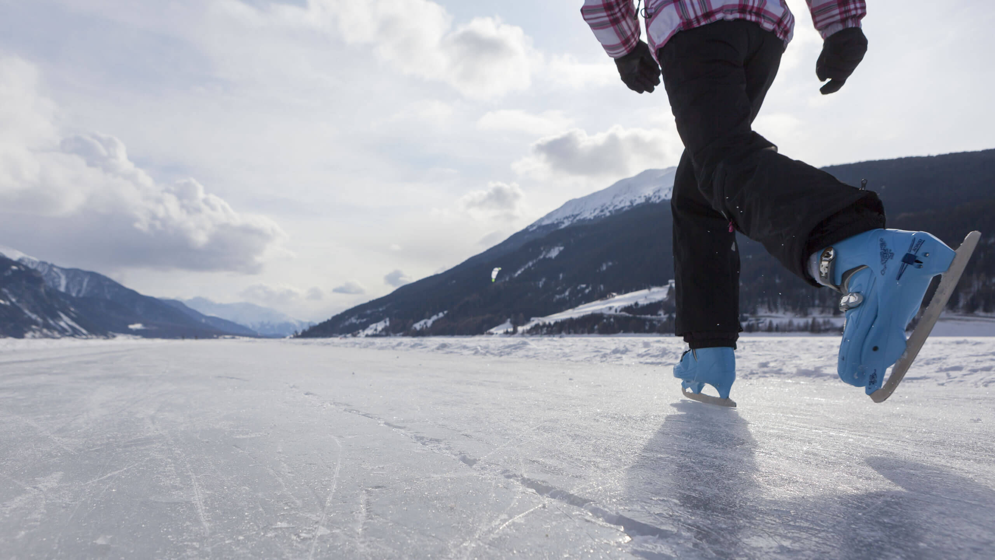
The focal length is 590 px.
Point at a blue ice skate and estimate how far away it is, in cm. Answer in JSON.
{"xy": [885, 297], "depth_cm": 93.5}
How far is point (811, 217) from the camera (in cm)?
96.1
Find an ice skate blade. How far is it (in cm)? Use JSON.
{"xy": [928, 317], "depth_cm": 97.7}
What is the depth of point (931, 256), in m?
0.925
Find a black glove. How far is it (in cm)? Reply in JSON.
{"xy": [840, 58], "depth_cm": 133.8}
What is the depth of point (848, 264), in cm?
97.4
